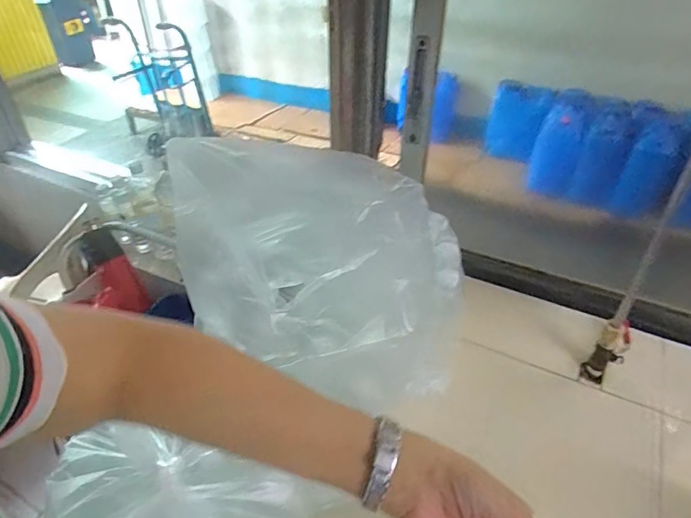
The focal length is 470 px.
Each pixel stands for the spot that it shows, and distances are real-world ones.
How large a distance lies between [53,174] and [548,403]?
5.275 ft

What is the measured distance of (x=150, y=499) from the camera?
38.1 cm

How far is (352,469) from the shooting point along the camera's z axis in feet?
0.999

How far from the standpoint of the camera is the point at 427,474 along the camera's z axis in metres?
0.301

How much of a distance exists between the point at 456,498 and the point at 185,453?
0.817ft

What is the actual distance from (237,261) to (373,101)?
0.480m

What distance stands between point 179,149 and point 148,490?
0.336 m

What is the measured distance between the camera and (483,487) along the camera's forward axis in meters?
0.303

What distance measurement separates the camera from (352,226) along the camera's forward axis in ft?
1.512

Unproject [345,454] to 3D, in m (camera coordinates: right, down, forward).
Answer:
(-0.001, 0.128, 0.307)

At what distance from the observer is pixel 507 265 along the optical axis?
3.165 feet

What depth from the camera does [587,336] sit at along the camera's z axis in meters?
0.816

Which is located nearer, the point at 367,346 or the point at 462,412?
the point at 367,346

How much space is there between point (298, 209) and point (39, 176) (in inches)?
56.77

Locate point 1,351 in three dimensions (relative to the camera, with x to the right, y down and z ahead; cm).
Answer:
(-16.7, 4.5, 21.6)

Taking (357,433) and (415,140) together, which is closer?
(357,433)

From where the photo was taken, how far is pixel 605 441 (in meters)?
0.723

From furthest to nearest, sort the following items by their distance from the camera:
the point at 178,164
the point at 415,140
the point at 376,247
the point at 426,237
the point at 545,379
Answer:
1. the point at 415,140
2. the point at 545,379
3. the point at 178,164
4. the point at 376,247
5. the point at 426,237

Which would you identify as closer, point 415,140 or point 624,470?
point 624,470

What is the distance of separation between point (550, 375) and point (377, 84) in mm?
590

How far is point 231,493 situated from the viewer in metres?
0.400

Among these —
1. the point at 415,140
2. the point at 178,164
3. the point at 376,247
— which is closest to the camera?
the point at 376,247

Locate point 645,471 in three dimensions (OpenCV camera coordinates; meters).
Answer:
(0.421, 0.298, 0.687)
